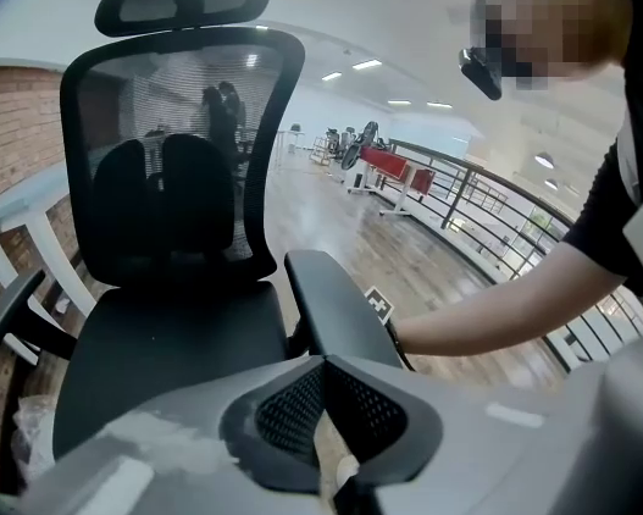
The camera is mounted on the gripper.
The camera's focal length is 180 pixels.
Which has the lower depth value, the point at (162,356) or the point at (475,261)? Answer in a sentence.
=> The closer one is the point at (162,356).
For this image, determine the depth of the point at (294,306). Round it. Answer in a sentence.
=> The camera is 99 centimetres from the point at (294,306).
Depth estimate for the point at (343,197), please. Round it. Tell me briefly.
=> Approximately 269 centimetres.
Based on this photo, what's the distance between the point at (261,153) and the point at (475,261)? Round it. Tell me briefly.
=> Best guess: 238 centimetres.
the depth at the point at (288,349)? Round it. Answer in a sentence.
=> The depth is 32 centimetres.
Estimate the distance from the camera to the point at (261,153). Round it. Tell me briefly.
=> Approximately 31 centimetres.
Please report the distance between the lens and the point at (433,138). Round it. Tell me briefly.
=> 387 centimetres from the camera.
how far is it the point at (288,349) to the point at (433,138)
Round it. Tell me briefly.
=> Close to 566 centimetres.
